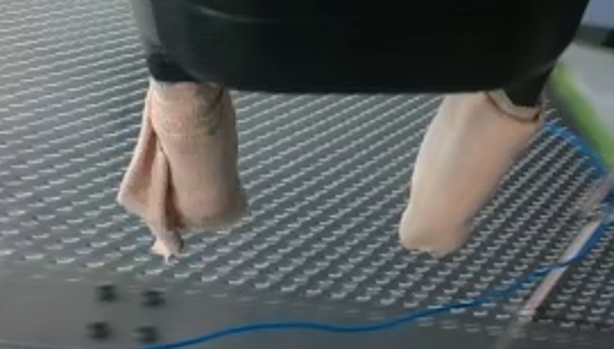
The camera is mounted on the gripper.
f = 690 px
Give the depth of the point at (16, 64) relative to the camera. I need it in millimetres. 631 millimetres
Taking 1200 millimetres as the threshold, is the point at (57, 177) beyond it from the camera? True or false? false
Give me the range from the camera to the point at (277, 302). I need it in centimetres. 49.8 centimetres
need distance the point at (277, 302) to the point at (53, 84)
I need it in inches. 11.8 inches
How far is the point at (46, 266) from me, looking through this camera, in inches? 18.2 inches
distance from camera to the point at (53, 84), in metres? 0.623 metres
